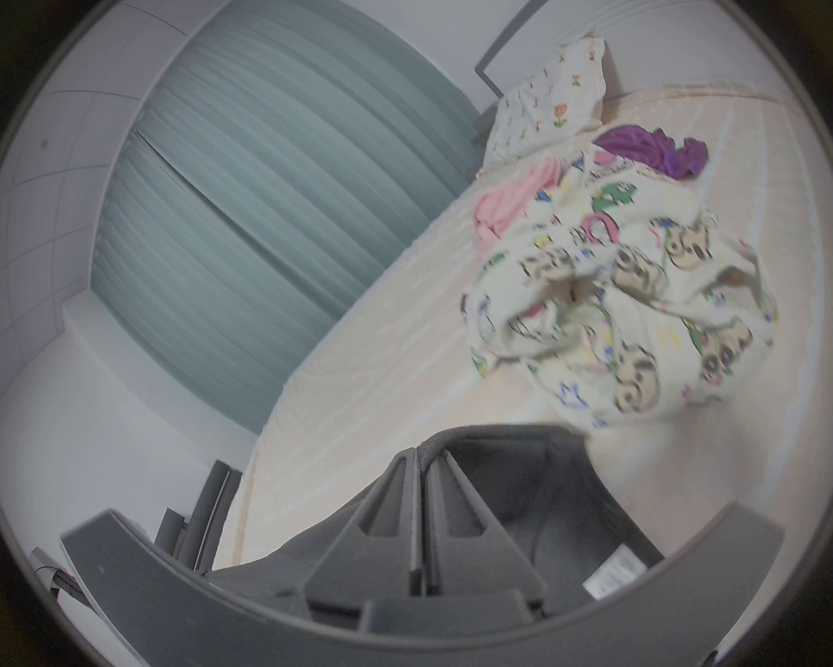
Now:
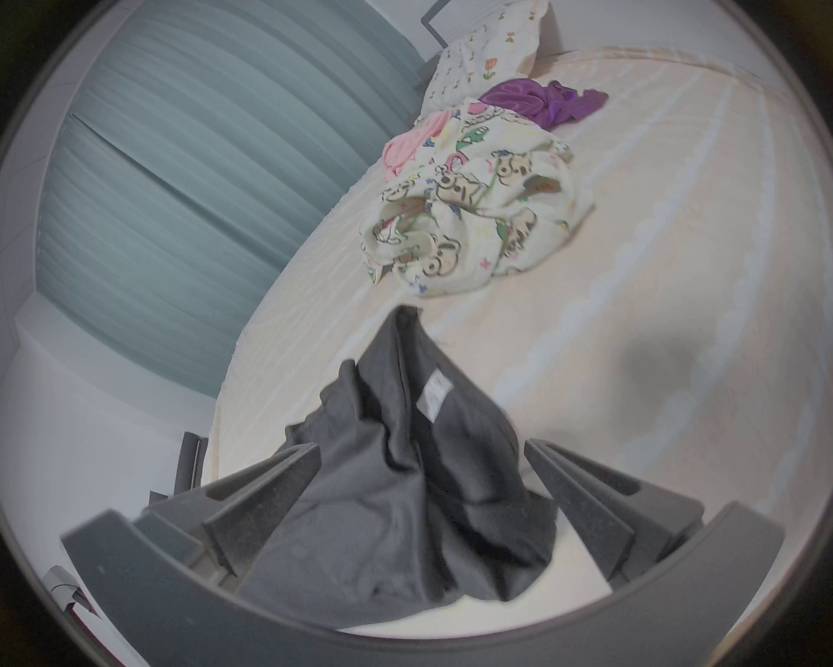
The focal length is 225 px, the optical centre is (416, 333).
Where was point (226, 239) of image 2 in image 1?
[285, 282]
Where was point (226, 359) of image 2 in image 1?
[271, 396]
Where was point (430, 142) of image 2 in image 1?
[544, 196]
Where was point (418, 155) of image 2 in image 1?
[531, 211]
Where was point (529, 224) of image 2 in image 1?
[741, 341]
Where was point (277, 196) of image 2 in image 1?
[338, 245]
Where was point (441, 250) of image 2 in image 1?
[640, 372]
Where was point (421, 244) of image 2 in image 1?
[569, 339]
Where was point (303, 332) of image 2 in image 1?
[370, 412]
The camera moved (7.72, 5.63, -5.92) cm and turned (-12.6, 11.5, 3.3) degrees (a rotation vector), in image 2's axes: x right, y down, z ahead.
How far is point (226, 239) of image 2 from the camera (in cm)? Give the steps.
Match in image 1: (285, 282)
Lens distortion: too large to triangulate
Estimated depth ≈ 112.1 cm
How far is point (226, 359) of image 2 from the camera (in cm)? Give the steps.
Match in image 1: (271, 396)
Lens distortion: too large to triangulate
Estimated depth ≈ 167.1 cm
